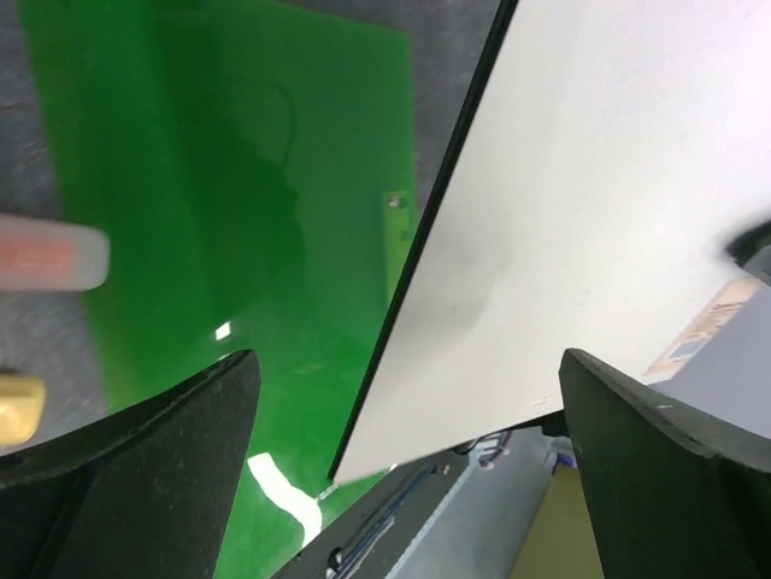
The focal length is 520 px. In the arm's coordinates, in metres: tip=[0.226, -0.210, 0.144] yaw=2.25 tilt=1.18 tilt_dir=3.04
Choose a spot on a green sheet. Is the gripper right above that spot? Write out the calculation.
Green sheet: pixel (234, 181)
Where the gripper would land: (129, 310)
Gap right in the picture ~ 0.058 m
Gap up in the picture ~ 0.055 m
Picture right, in the arm's axes = (cos(yaw), sin(yaw)) = (cos(2.25), sin(2.25)) = (-0.628, 0.778)
Picture up, in the arm's axes = (-sin(yaw), cos(yaw)) = (-0.778, -0.628)
Move = gap right * picture right + gap up * picture up = 0.058 * (-0.628, 0.778) + 0.055 * (-0.778, -0.628) = (-0.079, 0.011) m
Goal = tip + move = (0.226, -0.210) + (-0.079, 0.011) = (0.147, -0.199) m
Length of the move = sqrt((-0.079)**2 + 0.011**2) = 0.080 m
Lined up (within 0.02 m)? 0.080 >= 0.02, so no
